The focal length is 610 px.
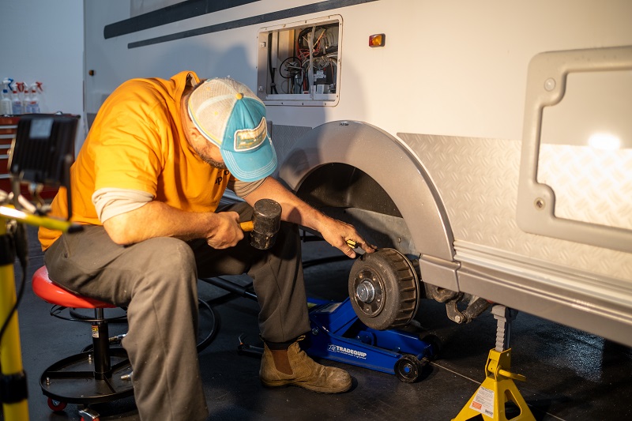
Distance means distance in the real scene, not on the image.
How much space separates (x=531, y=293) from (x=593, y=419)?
0.88 metres

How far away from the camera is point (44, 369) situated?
8.51 feet

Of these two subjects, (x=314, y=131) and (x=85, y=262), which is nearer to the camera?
(x=85, y=262)

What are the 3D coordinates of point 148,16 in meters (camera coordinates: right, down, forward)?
(-1.01, -1.17, 3.69)

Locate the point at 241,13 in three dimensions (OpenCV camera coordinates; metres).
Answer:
(-0.35, -0.92, 2.84)

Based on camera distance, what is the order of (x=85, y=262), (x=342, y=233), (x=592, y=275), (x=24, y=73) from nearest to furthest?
(x=592, y=275) → (x=85, y=262) → (x=342, y=233) → (x=24, y=73)

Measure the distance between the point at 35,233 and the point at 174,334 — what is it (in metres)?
4.02

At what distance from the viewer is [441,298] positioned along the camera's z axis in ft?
7.09

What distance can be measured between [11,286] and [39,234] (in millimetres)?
953

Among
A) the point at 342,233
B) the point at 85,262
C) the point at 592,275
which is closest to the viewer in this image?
the point at 592,275

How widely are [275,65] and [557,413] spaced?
1.87 meters

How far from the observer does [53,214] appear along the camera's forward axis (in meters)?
2.15

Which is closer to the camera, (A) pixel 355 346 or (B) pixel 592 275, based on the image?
(B) pixel 592 275

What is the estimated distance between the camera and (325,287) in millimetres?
3879

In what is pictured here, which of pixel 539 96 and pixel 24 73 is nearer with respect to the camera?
pixel 539 96

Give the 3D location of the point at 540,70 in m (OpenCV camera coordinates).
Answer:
(0.62, -0.39, 1.68)

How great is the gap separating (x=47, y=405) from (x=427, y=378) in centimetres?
152

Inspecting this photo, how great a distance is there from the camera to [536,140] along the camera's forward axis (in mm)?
1702

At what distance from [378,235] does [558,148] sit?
101 cm

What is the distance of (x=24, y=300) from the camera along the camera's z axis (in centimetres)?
349

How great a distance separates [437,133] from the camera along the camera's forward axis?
2.00 meters

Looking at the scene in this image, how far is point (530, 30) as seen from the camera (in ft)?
5.64

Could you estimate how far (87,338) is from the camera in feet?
9.78
